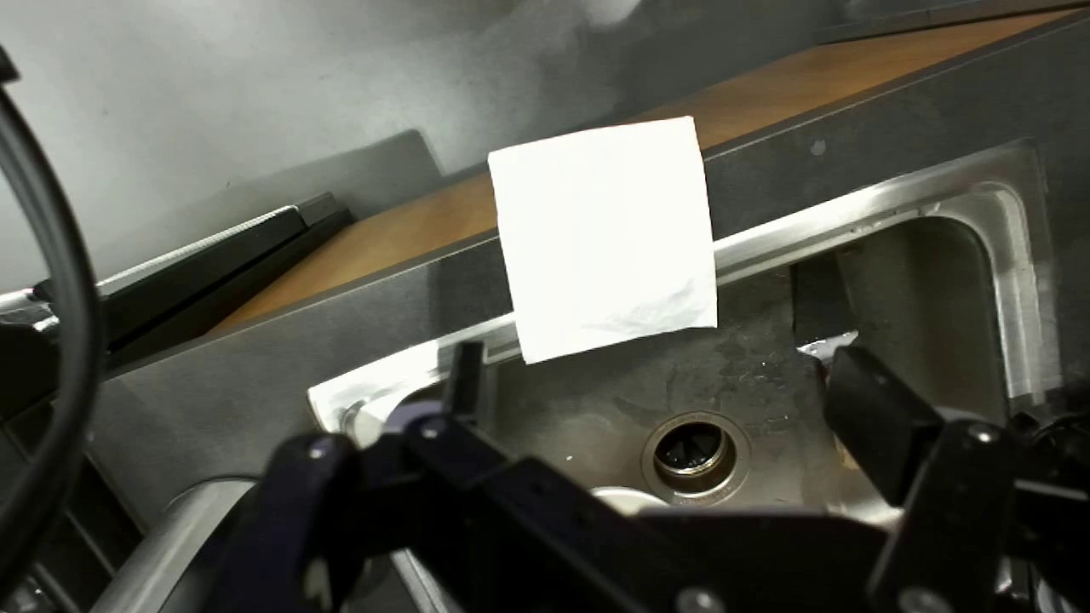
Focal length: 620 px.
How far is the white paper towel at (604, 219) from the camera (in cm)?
43.7
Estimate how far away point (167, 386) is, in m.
0.470
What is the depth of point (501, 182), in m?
0.432
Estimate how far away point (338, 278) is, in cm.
65.2
